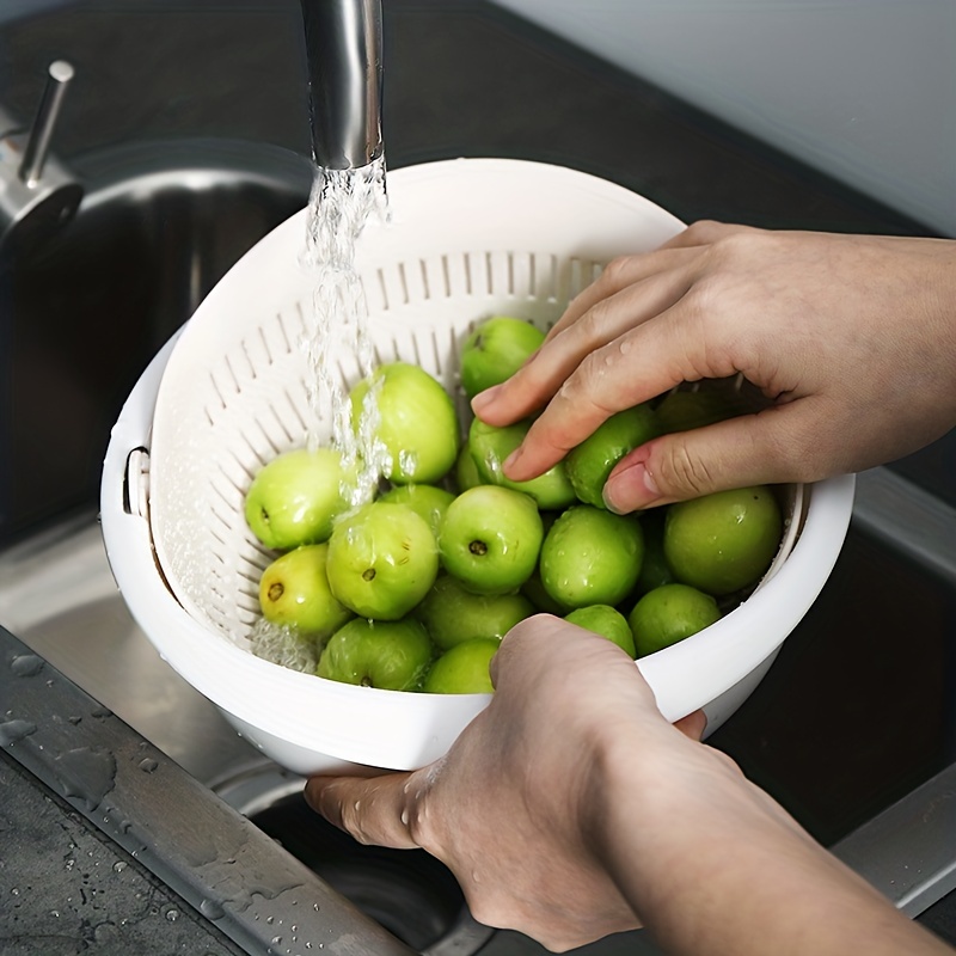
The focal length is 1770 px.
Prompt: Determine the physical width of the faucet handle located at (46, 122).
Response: Approximately 8 mm.

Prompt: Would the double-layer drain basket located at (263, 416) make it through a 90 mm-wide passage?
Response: no

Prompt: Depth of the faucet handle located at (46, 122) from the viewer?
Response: About 696 mm.

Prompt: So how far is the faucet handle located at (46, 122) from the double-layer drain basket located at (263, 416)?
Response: The distance is about 176 mm.

